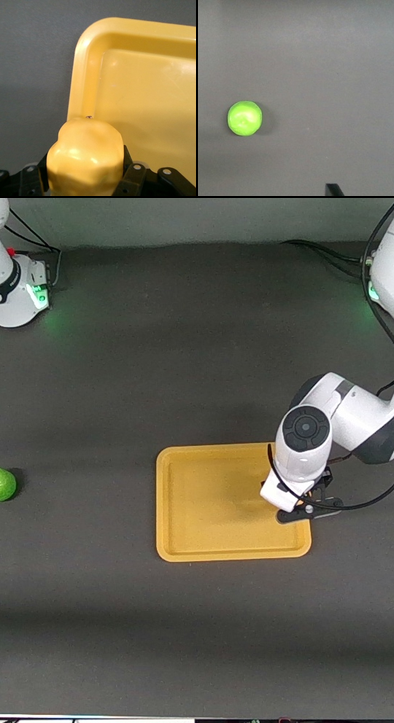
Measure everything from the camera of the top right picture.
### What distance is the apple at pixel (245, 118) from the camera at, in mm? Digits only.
536

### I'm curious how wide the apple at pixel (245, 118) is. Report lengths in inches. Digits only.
3.0

